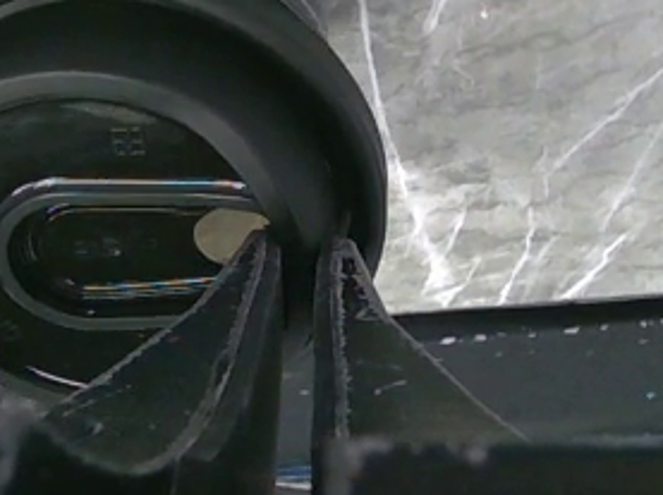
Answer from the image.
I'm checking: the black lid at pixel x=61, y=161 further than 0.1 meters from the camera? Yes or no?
Yes
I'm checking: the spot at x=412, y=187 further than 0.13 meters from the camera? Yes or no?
Yes
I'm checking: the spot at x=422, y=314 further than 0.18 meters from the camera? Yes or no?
Yes
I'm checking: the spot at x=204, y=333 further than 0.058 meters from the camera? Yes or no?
Yes
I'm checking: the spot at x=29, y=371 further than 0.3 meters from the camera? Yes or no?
No
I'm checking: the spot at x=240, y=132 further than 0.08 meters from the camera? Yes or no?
Yes
